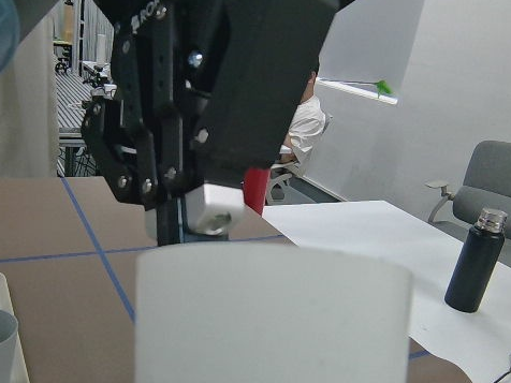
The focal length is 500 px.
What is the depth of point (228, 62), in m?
0.184
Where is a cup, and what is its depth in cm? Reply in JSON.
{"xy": [268, 351], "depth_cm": 11.3}
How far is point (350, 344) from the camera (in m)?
0.115
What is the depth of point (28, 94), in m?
1.634
